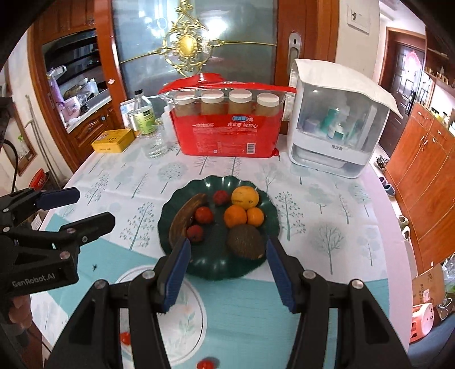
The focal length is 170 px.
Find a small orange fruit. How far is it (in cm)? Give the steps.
Position in the image: (234, 214)
Opposite edges: (223, 219), (245, 212)
Span in the image = √((245 − 223)² + (219 − 212)²) = 23 px
Real span ≈ 4.4 cm
Distance from the camera = focal length × real span / span in the image = 170 × 4.4 / 23 = 32.5 cm
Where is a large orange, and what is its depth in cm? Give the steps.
Position in the image: (245, 196)
Opposite edges: (233, 191), (257, 203)
Span in the image = √((257 − 233)² + (203 − 191)²) = 27 px
Real span ≈ 5.4 cm
Distance from the camera = focal length × real span / span in the image = 170 × 5.4 / 27 = 34.0 cm
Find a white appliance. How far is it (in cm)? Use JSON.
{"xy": [340, 109], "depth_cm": 31.9}
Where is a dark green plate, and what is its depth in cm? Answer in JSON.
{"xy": [212, 262], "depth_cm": 29.4}
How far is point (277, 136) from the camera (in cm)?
43.5
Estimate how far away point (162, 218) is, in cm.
33.5
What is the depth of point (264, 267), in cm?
29.2
